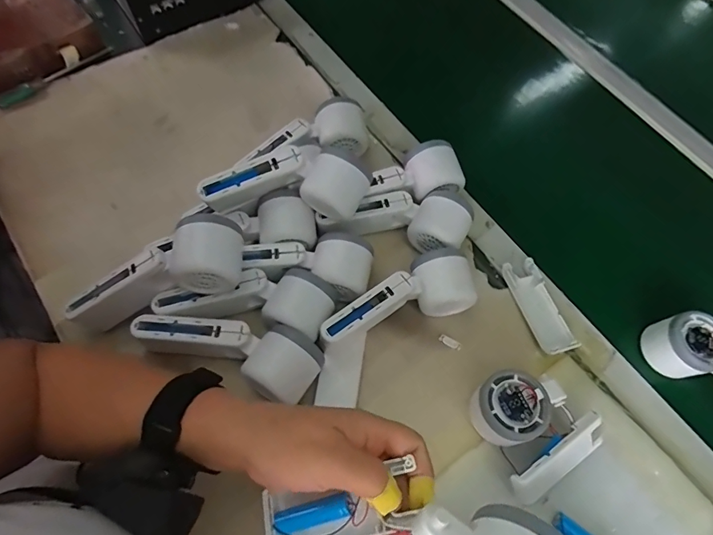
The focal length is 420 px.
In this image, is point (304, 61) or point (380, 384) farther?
point (304, 61)

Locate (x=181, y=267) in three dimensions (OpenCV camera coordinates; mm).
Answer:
(-146, 0, 349)

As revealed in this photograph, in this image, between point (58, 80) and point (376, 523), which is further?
point (58, 80)

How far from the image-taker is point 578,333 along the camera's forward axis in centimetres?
43.9

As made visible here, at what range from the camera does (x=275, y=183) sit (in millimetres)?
413

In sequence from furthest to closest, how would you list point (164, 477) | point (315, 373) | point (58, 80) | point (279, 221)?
point (58, 80)
point (279, 221)
point (315, 373)
point (164, 477)

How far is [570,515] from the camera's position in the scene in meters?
0.372

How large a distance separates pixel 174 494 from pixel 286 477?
70 millimetres

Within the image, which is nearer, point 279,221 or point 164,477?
point 164,477

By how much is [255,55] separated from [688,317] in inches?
22.97

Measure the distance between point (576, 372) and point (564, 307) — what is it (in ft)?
0.233

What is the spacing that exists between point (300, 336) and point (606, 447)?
30.2cm

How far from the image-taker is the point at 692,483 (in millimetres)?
381

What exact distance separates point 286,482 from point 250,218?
0.261 meters

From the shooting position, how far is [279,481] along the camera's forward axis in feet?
0.774

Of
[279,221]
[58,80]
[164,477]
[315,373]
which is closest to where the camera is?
[164,477]

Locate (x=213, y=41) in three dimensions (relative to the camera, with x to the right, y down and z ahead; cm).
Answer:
(-19.0, -30.0, 55.7)

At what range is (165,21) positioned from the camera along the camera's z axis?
1.742 ft

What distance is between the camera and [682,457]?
1.270 feet

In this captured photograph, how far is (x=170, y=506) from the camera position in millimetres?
244

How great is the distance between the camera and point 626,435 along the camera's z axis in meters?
0.395

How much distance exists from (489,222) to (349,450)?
33.7 centimetres

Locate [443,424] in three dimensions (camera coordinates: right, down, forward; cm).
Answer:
(8.2, 14.7, 39.5)
